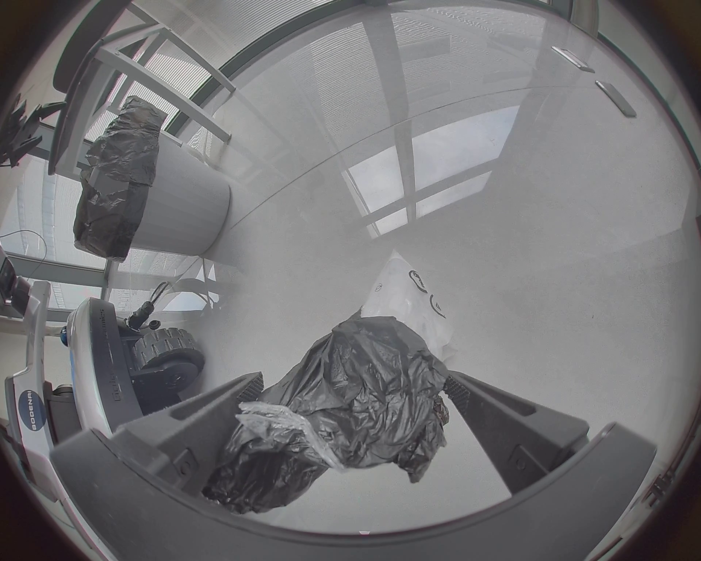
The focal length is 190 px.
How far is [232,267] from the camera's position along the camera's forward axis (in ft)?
0.958

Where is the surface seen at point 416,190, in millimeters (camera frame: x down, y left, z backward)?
(-105, -77, -201)

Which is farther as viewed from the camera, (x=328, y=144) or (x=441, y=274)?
(x=328, y=144)

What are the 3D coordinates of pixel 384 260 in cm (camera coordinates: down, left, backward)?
(-2.2, -3.8, -20.6)

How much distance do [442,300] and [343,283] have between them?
0.111m

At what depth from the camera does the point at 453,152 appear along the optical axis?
189 mm

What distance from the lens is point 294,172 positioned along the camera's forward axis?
0.268 meters

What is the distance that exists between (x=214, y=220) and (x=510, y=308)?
0.452 metres

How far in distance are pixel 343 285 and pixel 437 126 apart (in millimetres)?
250

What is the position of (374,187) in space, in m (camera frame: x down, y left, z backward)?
(-0.115, -0.030, -0.220)

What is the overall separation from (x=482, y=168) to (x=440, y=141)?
0.216ft

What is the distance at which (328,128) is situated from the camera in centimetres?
25.8

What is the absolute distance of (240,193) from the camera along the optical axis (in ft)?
1.016

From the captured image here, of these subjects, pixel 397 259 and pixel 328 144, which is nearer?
pixel 397 259

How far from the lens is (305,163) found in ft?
0.861

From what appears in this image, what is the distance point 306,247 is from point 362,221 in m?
0.079

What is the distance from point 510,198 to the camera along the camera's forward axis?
163mm

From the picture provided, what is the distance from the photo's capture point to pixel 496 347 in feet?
0.514

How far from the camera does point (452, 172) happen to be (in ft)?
0.617

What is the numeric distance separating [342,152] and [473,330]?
28.2 cm

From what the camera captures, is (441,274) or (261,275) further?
(261,275)
